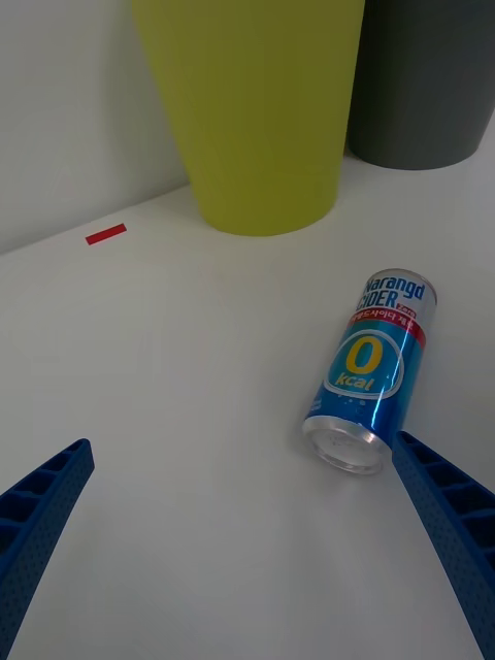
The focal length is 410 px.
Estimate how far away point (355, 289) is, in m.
0.35
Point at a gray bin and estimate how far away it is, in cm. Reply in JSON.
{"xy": [428, 77], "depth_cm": 40.1}
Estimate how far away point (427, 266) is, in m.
0.36
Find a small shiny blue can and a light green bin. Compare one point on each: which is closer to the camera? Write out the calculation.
Small shiny blue can: pixel (369, 374), depth ≈ 22.8 cm
Light green bin: pixel (254, 108), depth ≈ 31.9 cm
Compare the depths: 22.8 < 31.9
Closer to the camera: small shiny blue can
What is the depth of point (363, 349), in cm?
24.1
